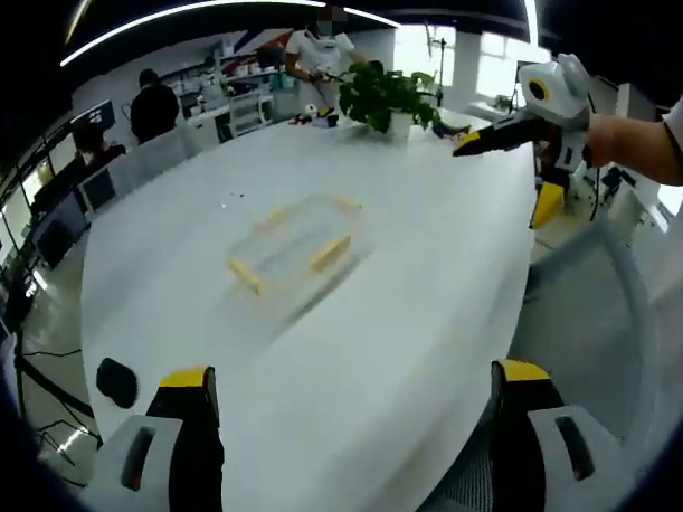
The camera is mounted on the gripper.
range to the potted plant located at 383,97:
621 millimeters.
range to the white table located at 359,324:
276 millimeters.
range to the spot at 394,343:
256 millimeters.
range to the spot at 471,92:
3774 millimeters.
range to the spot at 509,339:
239 millimeters.
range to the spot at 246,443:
173 millimeters.
